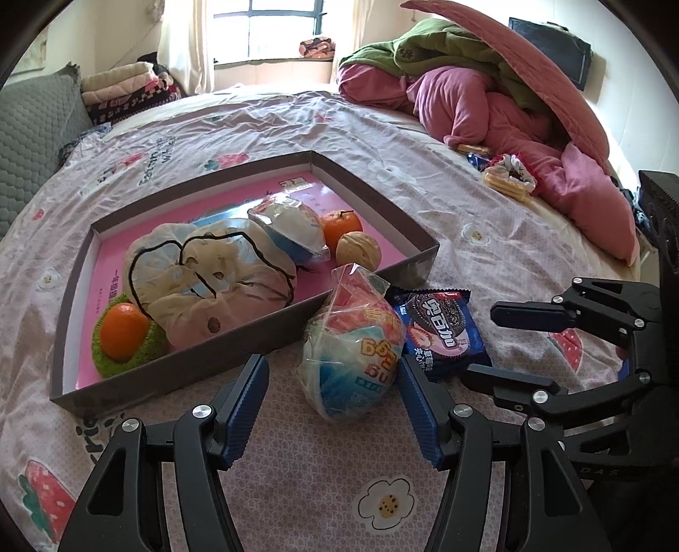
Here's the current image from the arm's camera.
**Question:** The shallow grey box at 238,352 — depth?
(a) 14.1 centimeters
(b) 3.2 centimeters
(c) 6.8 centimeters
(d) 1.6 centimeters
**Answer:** (a)

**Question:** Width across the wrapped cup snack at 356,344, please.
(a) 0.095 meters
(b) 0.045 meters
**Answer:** (b)

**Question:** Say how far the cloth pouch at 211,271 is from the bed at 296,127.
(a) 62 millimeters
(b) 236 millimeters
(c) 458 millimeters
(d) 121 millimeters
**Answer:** (c)

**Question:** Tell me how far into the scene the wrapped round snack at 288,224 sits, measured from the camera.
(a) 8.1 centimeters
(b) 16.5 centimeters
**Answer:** (b)

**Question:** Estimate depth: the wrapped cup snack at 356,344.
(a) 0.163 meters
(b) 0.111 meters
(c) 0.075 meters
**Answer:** (b)

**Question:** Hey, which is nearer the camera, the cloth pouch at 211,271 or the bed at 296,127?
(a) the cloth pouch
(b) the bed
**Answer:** (a)

